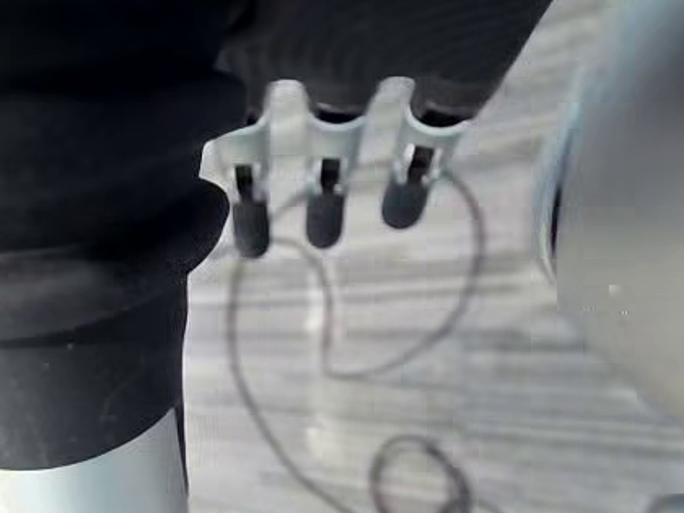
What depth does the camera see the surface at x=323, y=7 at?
It's about 85 mm away.
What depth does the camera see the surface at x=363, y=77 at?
It's about 107 mm away.
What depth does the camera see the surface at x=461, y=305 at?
It's about 608 mm away.
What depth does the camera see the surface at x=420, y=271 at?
It's about 638 mm away.
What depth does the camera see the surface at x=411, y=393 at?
It's about 632 mm away.
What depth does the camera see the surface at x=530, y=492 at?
It's about 552 mm away.
